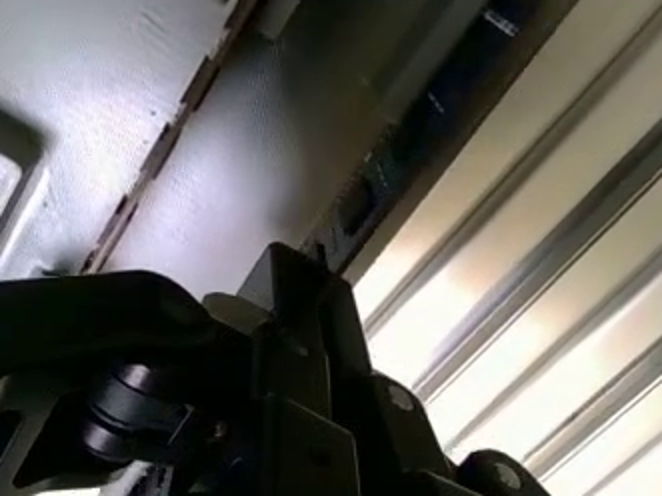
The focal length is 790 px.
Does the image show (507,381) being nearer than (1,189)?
No

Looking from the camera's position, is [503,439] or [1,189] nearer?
[1,189]

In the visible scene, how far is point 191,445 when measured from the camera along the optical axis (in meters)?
0.107

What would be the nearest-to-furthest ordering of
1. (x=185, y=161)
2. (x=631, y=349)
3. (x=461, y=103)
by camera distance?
(x=461, y=103), (x=185, y=161), (x=631, y=349)

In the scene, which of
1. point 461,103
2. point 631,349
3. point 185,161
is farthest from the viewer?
point 631,349

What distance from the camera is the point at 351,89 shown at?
0.525 feet

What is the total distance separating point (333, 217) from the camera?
0.165m

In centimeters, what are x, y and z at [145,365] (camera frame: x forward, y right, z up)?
(10.1, -2.4, -1.5)

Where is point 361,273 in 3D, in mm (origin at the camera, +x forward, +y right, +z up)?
(160, 6, -5)

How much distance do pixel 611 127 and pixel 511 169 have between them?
21 mm

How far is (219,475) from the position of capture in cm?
9.5

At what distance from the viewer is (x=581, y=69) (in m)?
0.167

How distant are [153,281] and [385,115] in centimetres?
6.9

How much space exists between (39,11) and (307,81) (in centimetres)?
5.3

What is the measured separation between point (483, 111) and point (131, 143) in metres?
0.070

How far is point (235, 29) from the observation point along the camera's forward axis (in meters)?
0.154

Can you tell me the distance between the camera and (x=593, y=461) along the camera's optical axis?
205 millimetres

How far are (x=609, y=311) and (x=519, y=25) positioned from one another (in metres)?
0.078

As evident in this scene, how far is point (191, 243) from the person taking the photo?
17.1 cm

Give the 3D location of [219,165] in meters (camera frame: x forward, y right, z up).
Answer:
(0.165, -0.023, 0.017)

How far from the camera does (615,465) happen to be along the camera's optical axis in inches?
8.08

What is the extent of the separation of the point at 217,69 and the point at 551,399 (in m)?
0.113

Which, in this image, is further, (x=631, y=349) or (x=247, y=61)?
(x=631, y=349)
